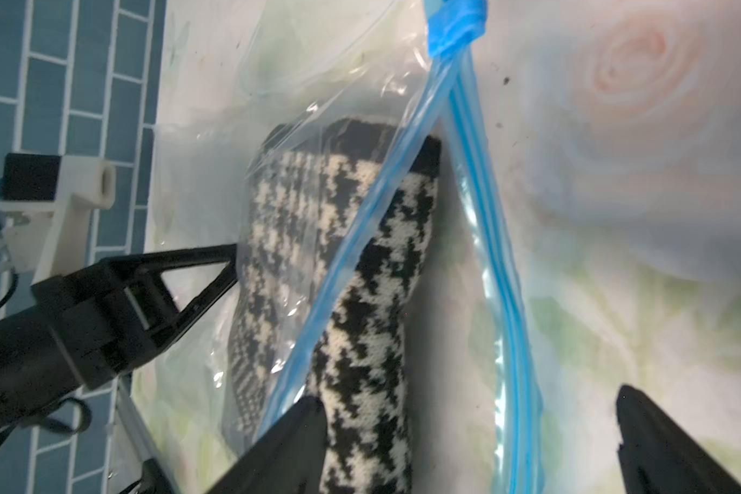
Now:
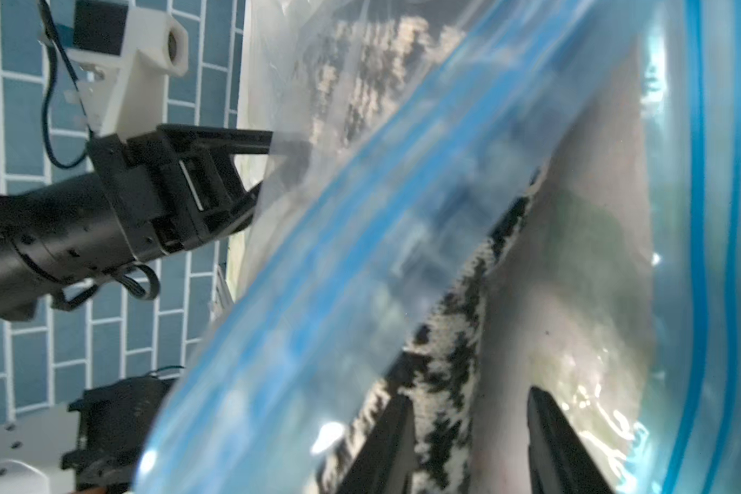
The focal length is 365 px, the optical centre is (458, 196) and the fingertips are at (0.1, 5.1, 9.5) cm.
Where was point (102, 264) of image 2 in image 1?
[30, 404]
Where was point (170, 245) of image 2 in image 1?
[117, 367]
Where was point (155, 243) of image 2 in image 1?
[105, 368]
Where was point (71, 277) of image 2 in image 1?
out of view
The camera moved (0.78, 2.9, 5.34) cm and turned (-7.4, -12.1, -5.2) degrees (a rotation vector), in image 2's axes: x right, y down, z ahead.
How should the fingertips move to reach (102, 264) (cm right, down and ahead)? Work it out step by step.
Match in image 1: (30, 404)
Lens distortion: small
With the camera's turn undone = (30, 404) rotated by (7.4, 12.1, 5.2) degrees = (182, 288)
Parallax in x = 182 − 102 = 80 px
Pixels from centre = 182 − 458 = -276 px
Depth = (focal length × move right − pixels from centre × move ahead) / parallax = (365 × 0.78 − (-276) × 5.34) / 80 = (284.7 − (-1473.84)) / 80 = 1758.54 / 80 = 22.0 cm
Right of the camera ≈ -21.6 cm
Down from the camera ≈ 3.8 cm
From the fingertips = (right, down, depth) − fingertips = (-21.6, 3.8, 22.0) − (0.1, 5.1, 9.5) = (-21.7, -1.3, 12.5) cm
Would closing now pinch that exact spot? no
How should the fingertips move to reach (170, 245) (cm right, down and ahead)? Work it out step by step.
Match in image 1: (117, 367)
Lens distortion: small
With the camera's turn undone = (117, 367) rotated by (7.4, 12.1, 5.2) degrees = (240, 270)
Parallax in x = 240 − 170 = 70 px
Pixels from centre = 240 − 458 = -218 px
Depth = (focal length × move right − pixels from centre × move ahead) / parallax = (365 × 0.78 − (-218) × 5.34) / 70 = (284.7 − (-1164.12)) / 70 = 1448.82 / 70 = 20.7 cm
Right of the camera ≈ -16.5 cm
Down from the camera ≈ 2.5 cm
From the fingertips = (right, down, depth) − fingertips = (-16.5, 2.5, 20.7) − (0.1, 5.1, 9.5) = (-16.6, -2.6, 11.2) cm
Would closing now pinch that exact spot? no
